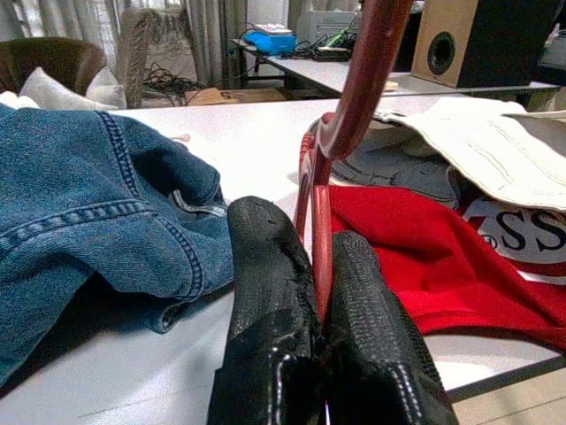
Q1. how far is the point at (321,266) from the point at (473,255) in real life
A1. Around 9.6 in.

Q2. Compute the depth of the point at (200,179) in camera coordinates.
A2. Around 12.4 in.

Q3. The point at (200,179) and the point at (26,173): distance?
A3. Around 5.8 in.

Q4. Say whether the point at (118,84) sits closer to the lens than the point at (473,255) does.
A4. No.

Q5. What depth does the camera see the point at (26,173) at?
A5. Around 6.9 in.

